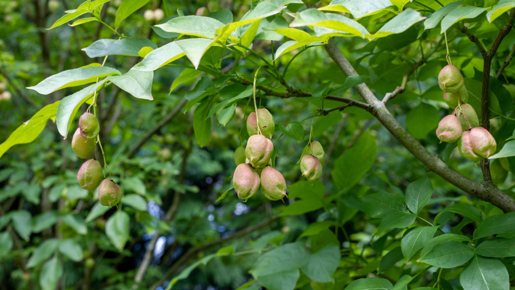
Q: How long is the green leaf at (72, 78) in actual size, in cm?
A: 7.2
Q: Does the inflated bladder fruit at (245, 181) surpass 4 centimetres in width?
A: no
Q: How far from the camera would you say the green leaf at (72, 78) is, in cm?
A: 42.9
Q: What depth does the camera see the hanging seed pod cluster at (462, 119) at, in cm?
A: 43.5
